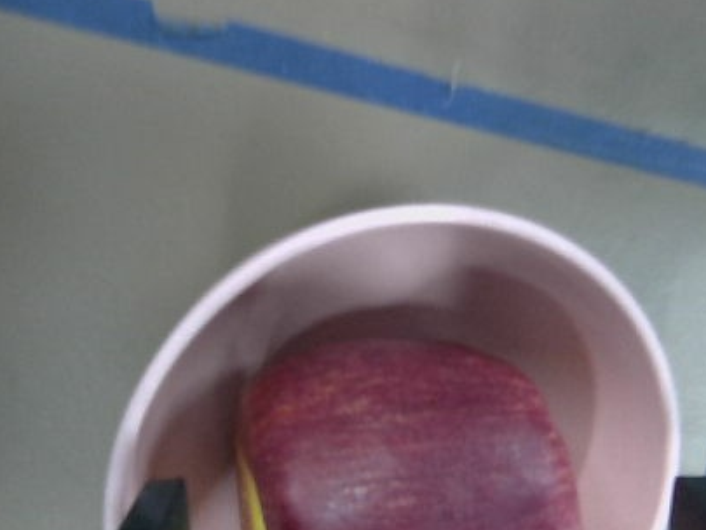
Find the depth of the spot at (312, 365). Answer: 16.9 cm
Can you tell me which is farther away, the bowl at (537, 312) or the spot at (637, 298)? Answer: the spot at (637, 298)
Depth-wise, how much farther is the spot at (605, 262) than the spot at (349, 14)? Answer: 3.0 cm
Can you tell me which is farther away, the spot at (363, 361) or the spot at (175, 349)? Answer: the spot at (363, 361)
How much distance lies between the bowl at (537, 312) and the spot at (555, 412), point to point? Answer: 2.8 cm
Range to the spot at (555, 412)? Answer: 19.8 cm
